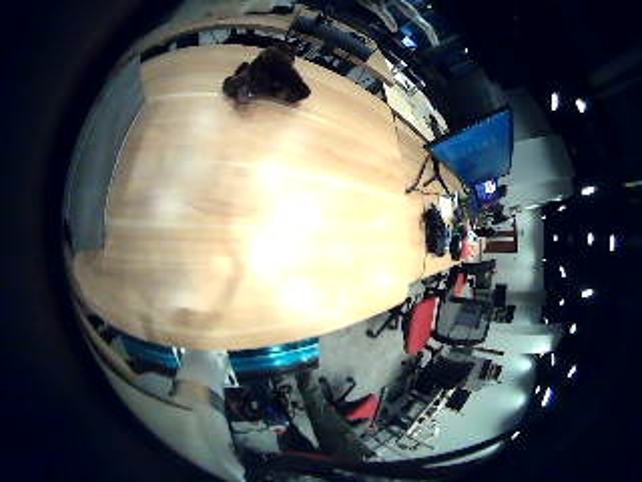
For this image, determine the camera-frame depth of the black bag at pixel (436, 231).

Roughly 56.6 centimeters.

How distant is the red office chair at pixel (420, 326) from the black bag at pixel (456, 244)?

Roughly 71.9 centimeters.

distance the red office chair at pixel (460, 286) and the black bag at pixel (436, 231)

Roughly 169.7 centimeters.

